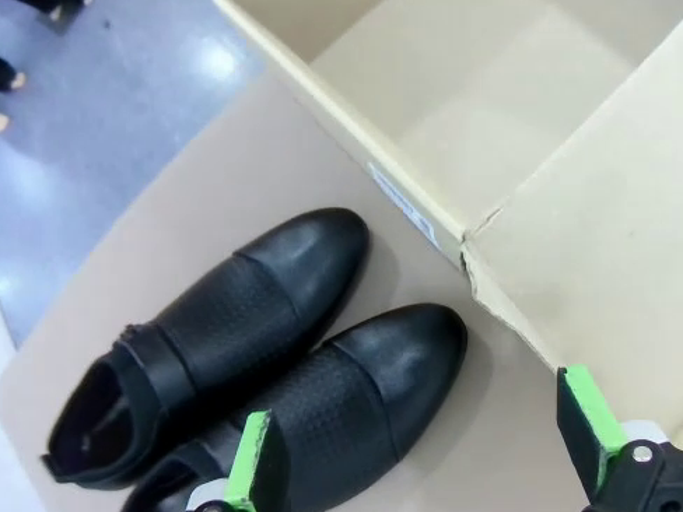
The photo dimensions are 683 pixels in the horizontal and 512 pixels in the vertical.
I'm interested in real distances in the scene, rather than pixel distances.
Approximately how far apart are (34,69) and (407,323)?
7.713 ft

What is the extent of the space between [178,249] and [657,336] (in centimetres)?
34.4

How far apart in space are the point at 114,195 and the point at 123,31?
0.701 meters

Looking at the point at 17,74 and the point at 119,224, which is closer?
the point at 119,224

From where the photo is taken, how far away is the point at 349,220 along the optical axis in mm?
329

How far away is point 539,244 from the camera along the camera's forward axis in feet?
0.700

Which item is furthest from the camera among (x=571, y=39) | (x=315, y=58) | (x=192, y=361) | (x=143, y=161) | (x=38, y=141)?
(x=38, y=141)

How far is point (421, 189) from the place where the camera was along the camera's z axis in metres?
0.221

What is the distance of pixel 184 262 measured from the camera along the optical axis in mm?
390

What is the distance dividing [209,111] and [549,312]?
1488mm

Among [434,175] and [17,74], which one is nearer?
[434,175]

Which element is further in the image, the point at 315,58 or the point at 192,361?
the point at 315,58

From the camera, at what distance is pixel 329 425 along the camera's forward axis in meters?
0.282

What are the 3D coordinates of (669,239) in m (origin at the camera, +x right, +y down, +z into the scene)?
(0.169, -0.007, 0.224)

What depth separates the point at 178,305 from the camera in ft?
1.039

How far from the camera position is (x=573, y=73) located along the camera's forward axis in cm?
32.5

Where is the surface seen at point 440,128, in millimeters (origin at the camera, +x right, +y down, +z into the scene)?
(69, -91, 347)

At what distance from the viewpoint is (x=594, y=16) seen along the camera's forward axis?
1.072ft

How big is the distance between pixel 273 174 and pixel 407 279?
5.12 inches

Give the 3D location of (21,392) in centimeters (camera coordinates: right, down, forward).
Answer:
(-32.2, 13.7, 42.7)

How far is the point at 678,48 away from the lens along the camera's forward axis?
0.197 metres

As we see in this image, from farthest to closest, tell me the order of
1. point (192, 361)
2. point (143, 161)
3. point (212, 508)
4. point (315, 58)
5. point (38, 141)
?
point (38, 141) > point (143, 161) > point (315, 58) > point (192, 361) > point (212, 508)

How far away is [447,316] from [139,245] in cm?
26.0
